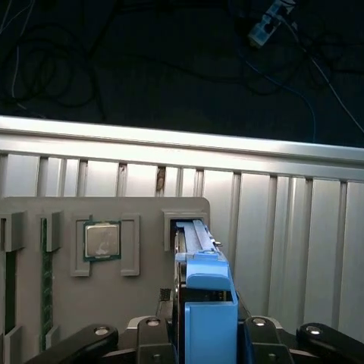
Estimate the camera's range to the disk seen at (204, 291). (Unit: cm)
11.9cm
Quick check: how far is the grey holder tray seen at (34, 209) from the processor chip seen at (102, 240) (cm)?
7.5cm
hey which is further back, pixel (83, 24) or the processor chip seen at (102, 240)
pixel (83, 24)
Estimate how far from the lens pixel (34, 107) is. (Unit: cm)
113.8cm
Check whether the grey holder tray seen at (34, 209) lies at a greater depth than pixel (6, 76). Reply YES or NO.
NO
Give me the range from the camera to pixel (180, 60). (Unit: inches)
46.1in
